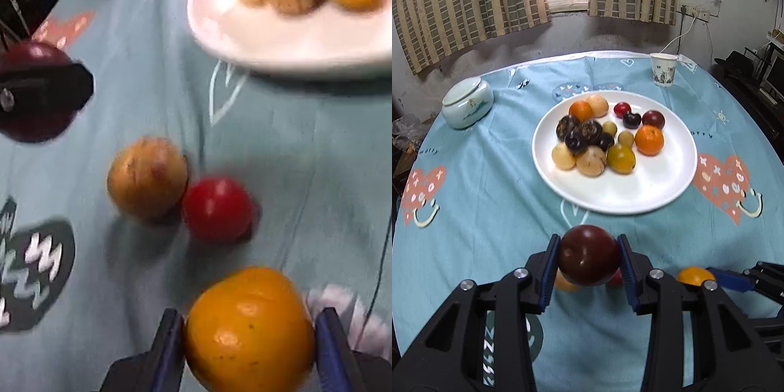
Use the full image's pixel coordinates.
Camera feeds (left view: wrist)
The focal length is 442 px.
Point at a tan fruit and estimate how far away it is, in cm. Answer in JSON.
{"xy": [147, 178], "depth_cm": 21.4}
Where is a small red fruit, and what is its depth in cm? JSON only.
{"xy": [218, 208], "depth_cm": 19.2}
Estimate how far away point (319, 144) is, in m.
0.202
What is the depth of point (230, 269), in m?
0.197
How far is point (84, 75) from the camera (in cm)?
14.3
